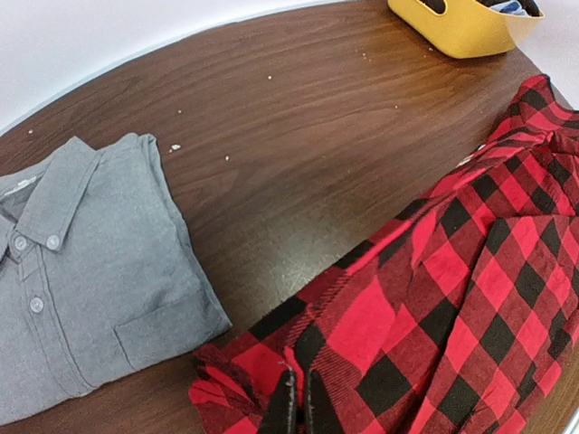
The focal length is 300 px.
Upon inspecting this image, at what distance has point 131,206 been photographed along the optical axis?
224 millimetres

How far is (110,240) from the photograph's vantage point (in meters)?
0.209

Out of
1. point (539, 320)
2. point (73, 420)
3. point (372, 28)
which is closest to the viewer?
point (73, 420)

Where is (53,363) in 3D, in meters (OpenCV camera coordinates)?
(-0.182, 0.103, 0.162)

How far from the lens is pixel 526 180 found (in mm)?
319

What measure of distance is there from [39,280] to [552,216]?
525mm

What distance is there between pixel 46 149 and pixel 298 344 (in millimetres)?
354

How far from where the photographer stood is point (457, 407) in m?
0.211

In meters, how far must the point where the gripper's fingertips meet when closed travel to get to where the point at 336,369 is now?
0.020

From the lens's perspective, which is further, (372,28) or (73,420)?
(372,28)

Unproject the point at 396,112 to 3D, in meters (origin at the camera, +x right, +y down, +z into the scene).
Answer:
(0.118, -0.135, 0.332)

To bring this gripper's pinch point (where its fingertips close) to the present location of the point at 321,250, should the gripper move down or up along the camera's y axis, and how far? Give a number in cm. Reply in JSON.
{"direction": "up", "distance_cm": 3.2}

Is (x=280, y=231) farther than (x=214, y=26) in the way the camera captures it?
No

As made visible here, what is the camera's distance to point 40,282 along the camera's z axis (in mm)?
180

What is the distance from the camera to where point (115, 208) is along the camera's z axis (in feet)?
0.728

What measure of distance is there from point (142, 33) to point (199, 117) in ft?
0.596

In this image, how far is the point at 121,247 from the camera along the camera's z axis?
210 millimetres

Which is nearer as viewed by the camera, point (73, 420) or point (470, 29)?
point (73, 420)

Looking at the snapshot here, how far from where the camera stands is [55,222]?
7.71 inches

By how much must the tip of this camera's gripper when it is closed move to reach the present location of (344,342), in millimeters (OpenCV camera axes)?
(18, -7, 21)

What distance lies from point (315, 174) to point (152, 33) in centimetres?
30.8

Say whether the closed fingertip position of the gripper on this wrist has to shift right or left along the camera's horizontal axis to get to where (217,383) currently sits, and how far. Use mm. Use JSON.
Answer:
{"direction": "left", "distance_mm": 56}

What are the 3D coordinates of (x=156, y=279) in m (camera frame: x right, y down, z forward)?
(-0.100, 0.038, 0.200)

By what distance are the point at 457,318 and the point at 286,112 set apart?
0.265 metres

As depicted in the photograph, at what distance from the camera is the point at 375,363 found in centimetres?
22.4

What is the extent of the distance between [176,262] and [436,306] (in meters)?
0.220

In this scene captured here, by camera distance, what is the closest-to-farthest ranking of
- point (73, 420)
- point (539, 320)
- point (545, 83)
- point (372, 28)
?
point (73, 420)
point (539, 320)
point (545, 83)
point (372, 28)
